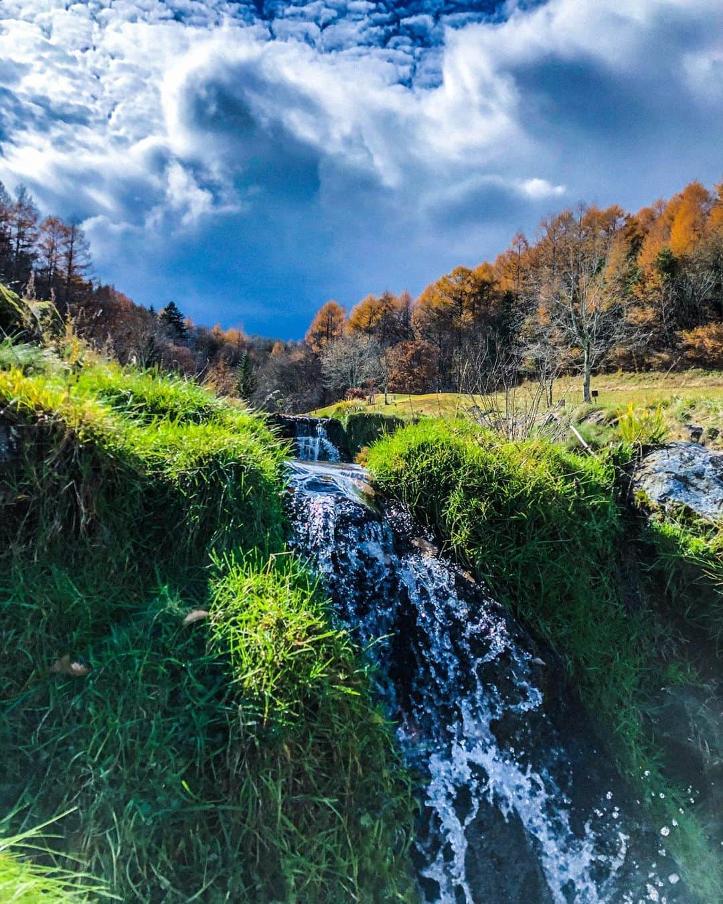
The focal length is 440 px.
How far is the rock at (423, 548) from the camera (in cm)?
355.3
